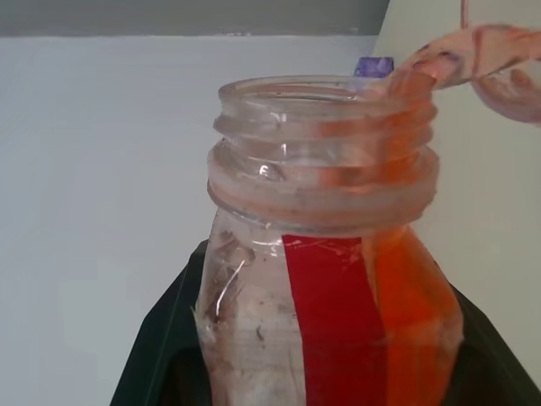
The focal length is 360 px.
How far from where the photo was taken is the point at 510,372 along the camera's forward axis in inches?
2.50

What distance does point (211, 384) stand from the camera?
0.063 m

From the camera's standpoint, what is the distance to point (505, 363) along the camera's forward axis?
6.5 centimetres

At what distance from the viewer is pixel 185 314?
0.223 ft

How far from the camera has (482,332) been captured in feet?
0.231

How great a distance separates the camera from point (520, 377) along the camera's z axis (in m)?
0.063

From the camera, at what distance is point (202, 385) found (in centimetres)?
6.2

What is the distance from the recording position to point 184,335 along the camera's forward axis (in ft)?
0.210

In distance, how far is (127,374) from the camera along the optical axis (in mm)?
60
